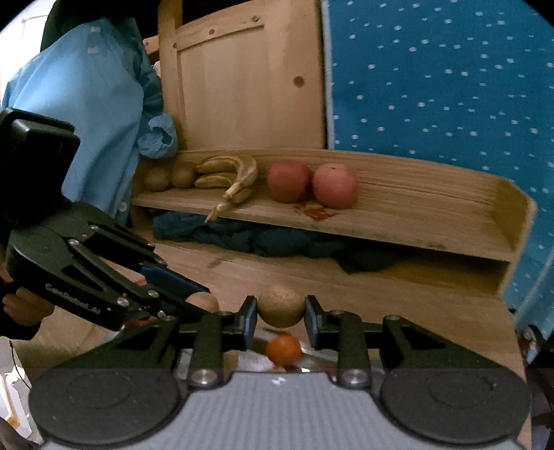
The camera depth at the surface at <338, 302> is 29.0 cm.
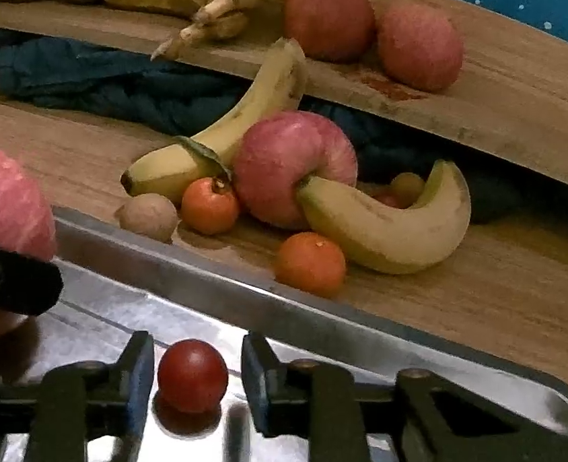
The camera depth at the surface at <157, 287> is 20.9 cm.
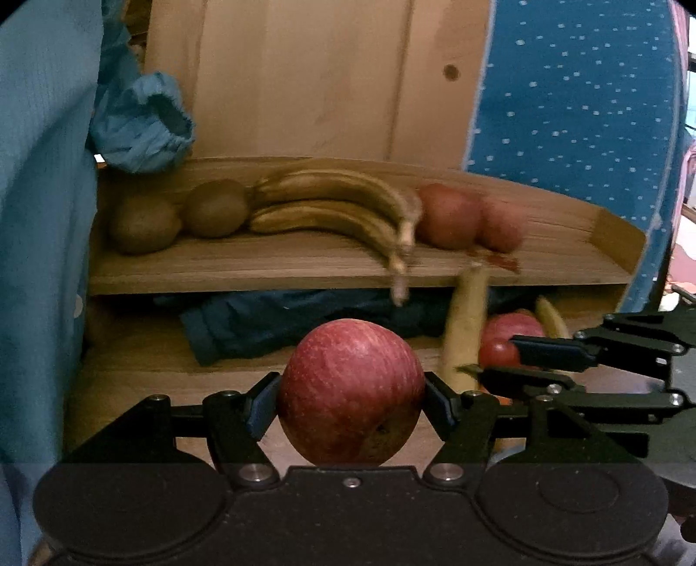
The camera depth at the surface at <419, 194> is 30.0 cm.
